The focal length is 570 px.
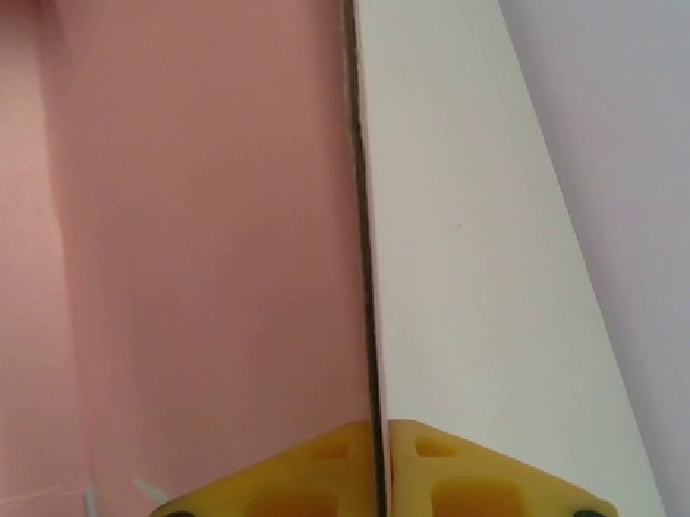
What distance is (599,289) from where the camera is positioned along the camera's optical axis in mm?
538

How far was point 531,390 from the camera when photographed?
1.304 feet

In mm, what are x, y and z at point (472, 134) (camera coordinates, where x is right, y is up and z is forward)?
(96, 94, 421)

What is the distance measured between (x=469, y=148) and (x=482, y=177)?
0.94 inches

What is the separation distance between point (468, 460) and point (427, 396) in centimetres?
25.5

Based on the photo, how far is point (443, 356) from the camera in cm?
34.3

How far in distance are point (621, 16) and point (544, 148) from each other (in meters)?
0.132

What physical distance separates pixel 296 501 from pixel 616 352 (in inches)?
21.36

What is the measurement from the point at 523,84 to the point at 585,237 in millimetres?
159

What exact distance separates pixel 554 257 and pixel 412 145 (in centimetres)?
17.3

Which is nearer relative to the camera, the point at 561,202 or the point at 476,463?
the point at 476,463

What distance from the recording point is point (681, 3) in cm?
43.7

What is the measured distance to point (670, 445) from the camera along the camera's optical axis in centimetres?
52.3

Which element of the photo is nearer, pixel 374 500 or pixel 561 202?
pixel 374 500

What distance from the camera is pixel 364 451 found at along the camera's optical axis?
0.263ft

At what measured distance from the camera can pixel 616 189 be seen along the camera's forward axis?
51.0 centimetres

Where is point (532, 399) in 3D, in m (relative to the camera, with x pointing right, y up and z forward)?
(0.130, -0.098, 0.396)

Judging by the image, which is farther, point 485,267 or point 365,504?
point 485,267

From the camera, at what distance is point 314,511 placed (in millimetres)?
74

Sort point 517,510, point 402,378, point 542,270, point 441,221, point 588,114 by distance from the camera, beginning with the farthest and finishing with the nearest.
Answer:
point 588,114, point 542,270, point 441,221, point 402,378, point 517,510

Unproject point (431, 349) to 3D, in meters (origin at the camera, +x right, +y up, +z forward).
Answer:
(0.051, -0.053, 0.337)

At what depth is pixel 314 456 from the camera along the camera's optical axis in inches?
3.15

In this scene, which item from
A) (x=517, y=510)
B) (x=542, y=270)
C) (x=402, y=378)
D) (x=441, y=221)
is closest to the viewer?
(x=517, y=510)
